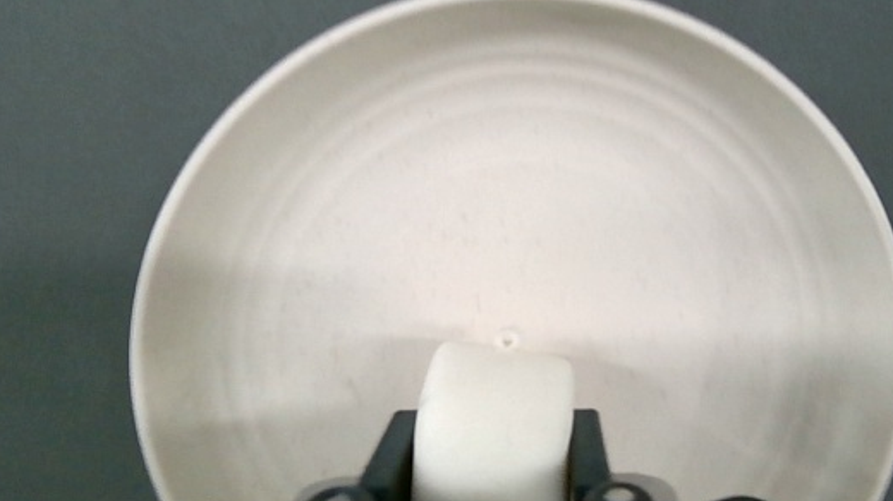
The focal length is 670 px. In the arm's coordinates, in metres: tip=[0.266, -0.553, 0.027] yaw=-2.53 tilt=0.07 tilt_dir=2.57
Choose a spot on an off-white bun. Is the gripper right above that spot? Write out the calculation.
Off-white bun: pixel (492, 494)
Spot straight below the gripper: (497, 476)
Offset right in the picture ≈ 0.001 m
Offset up in the picture ≈ 0.013 m (measured parallel to the ground, though from here the point appears below the landing spot)
Picture right, in the arm's axes = (cos(yaw), sin(yaw)) = (cos(-2.53), sin(-2.53)) = (-0.819, -0.574)
Picture up, in the arm's axes = (-sin(yaw), cos(yaw)) = (0.574, -0.819)
Move = offset right × picture right + offset up × picture up = 0.001 × (-0.819, -0.574) + 0.013 × (0.574, -0.819) = (0.007, -0.011) m
Goal = tip + move = (0.266, -0.553) + (0.007, -0.011) = (0.273, -0.564) m
Distance to move = √(0.007² + (-0.011)²) = 0.013 m
Lined up (within 0.02 m)? 0.013 < 0.02, so yes
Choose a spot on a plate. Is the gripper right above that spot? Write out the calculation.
Plate: pixel (519, 186)
Spot straight below the gripper: (497, 476)
Offset right in the picture ≈ 0.007 m
Offset up in the picture ≈ 0.069 m
Picture right, in the arm's axes = (cos(yaw), sin(yaw)) = (cos(-2.53), sin(-2.53)) = (-0.819, -0.574)
Picture up, in the arm's axes = (-sin(yaw), cos(yaw)) = (0.574, -0.819)
Move = offset right × picture right + offset up × picture up = 0.007 × (-0.819, -0.574) + 0.069 × (0.574, -0.819) = (0.034, -0.061) m
Goal = tip + move = (0.266, -0.553) + (0.034, -0.061) = (0.300, -0.614) m
Distance to move = √(0.034² + (-0.061)²) = 0.070 m
Lined up (within 0.02 m)? 0.070 ≥ 0.02, so no
